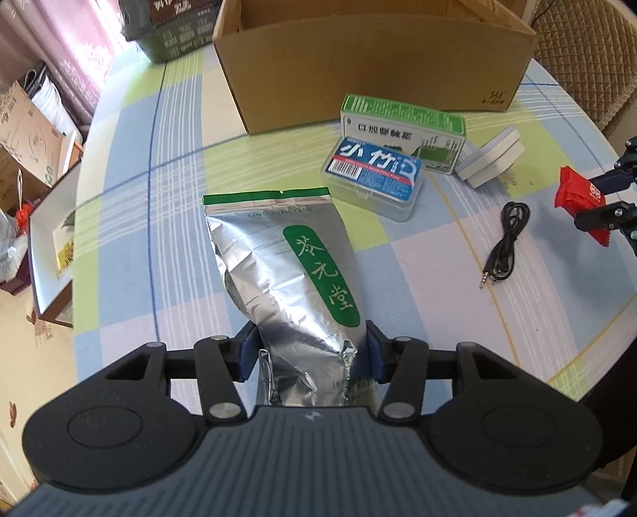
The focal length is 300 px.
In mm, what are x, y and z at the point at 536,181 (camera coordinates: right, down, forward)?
(248, -79, 249)

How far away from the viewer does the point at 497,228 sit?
0.237 metres

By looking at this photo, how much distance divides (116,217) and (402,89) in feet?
1.137

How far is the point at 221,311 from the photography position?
237 mm

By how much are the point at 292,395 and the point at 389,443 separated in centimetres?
7.8

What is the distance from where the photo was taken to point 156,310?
246 mm

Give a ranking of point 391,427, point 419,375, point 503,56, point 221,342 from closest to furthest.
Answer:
point 391,427 → point 419,375 → point 221,342 → point 503,56

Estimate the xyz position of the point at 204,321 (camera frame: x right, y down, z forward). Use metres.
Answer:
(-0.090, 0.057, 0.237)

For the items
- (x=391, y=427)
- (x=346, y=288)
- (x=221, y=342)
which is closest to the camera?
(x=391, y=427)

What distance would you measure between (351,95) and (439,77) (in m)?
0.094

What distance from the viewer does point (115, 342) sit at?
0.241 m

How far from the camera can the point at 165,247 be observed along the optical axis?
26.9 centimetres

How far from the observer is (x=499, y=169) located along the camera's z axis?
214mm

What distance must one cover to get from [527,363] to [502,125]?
267mm

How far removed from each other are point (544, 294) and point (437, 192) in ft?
0.470

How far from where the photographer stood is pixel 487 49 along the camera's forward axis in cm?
19.4

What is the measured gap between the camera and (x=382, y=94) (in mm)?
256

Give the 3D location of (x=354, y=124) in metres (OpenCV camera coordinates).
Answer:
(0.039, -0.115, 0.243)

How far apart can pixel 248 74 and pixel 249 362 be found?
0.228 metres

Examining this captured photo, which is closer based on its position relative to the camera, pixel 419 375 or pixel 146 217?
pixel 419 375

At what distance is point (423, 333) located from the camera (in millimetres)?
210

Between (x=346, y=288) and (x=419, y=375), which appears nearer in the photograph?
(x=419, y=375)

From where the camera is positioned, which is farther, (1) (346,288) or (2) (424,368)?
(1) (346,288)
